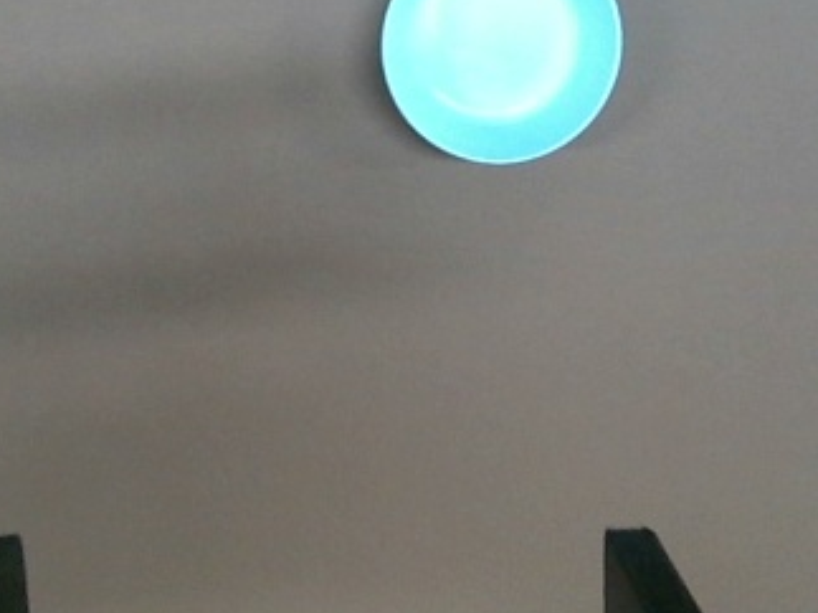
How big is the gap between the gripper tips and the blue bowl at pixel (502, 36)? -> Estimated at 0.395 metres.
